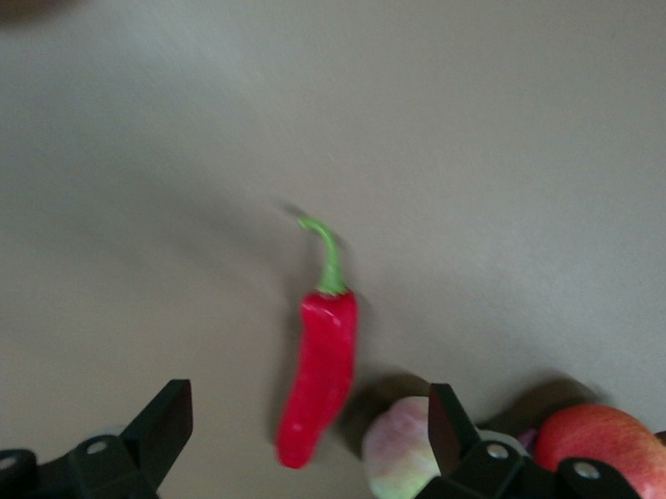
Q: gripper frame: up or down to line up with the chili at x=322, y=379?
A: down
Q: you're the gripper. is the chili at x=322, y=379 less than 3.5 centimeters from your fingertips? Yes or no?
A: no
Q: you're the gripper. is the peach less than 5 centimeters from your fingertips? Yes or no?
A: no
